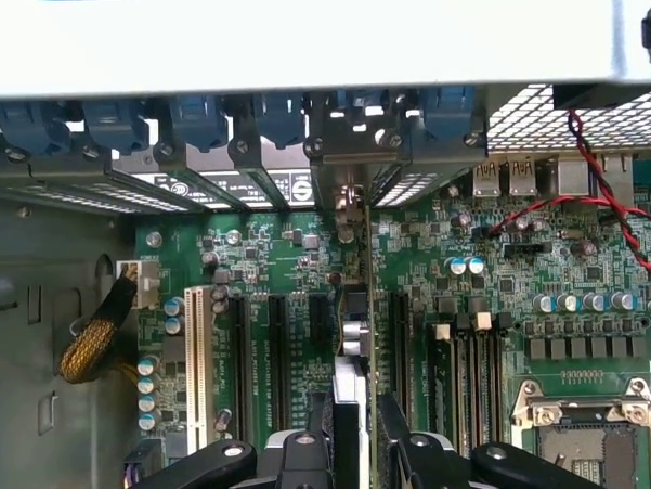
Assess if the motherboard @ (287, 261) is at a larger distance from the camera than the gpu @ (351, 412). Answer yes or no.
yes
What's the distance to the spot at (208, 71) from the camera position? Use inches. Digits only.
2.8
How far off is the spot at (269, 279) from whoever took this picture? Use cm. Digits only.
22.1
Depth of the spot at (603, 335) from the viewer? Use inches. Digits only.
8.7
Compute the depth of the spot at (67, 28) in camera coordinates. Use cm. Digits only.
7.1
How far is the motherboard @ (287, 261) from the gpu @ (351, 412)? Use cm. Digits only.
9.3
